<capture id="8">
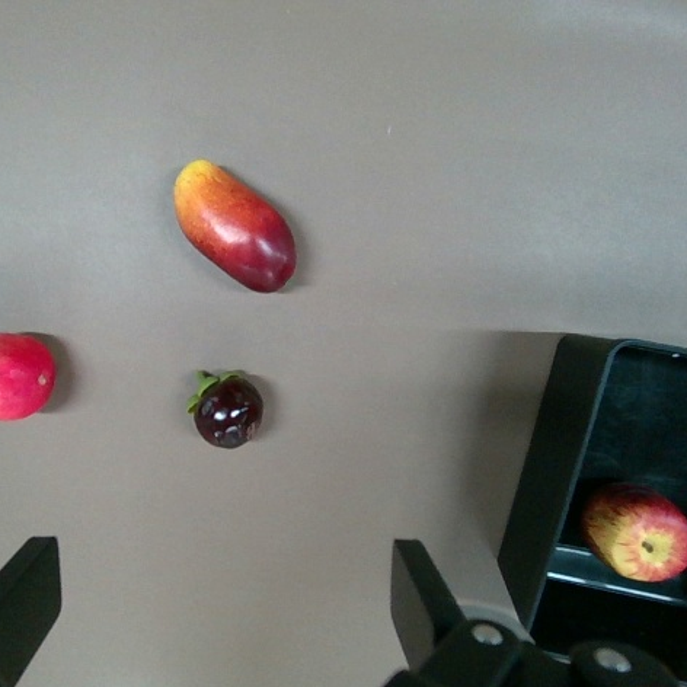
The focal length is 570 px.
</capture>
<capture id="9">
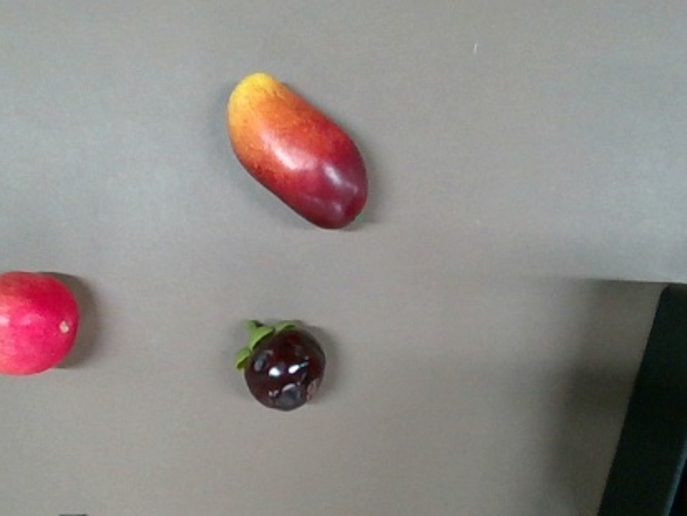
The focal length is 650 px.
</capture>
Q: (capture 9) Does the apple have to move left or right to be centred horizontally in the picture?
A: right
